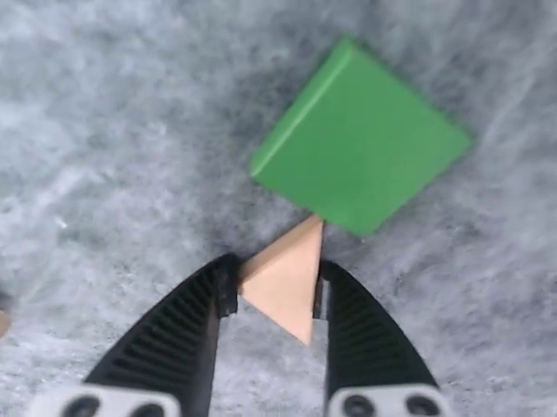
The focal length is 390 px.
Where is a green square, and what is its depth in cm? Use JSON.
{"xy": [362, 161], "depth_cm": 8.9}
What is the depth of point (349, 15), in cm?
8.0
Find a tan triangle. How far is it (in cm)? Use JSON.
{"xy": [285, 278], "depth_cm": 10.8}
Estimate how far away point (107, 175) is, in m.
0.10
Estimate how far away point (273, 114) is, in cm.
9.1
